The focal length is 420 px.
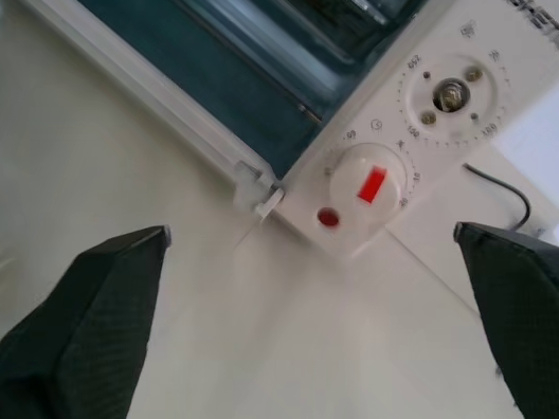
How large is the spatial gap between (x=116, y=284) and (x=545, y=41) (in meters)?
0.159

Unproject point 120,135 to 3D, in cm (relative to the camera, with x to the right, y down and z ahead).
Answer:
(-10.1, -4.7, 26.8)

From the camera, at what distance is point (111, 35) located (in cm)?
20.7

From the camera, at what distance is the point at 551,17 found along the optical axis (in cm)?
13.9

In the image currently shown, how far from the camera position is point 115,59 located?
0.207 meters

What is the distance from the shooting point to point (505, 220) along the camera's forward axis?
1.276 ft

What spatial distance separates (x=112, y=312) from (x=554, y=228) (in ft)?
1.536

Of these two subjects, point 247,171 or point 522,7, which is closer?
point 522,7

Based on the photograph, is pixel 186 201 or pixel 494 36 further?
pixel 186 201

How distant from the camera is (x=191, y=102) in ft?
0.712

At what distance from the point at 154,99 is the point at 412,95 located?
0.126 m

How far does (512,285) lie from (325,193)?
13.5 cm

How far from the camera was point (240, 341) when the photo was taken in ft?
0.731

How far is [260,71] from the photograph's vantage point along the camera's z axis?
0.944ft

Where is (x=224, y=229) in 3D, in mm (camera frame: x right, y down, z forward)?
(-34, 12, 262)

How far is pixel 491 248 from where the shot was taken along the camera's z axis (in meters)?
0.086

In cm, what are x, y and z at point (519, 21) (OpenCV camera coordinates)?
(8.6, -6.7, 14.4)

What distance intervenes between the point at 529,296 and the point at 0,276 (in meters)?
0.203

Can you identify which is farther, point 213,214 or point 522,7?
point 213,214

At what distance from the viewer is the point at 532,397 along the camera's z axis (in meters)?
0.071

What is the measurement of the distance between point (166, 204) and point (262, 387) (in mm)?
118
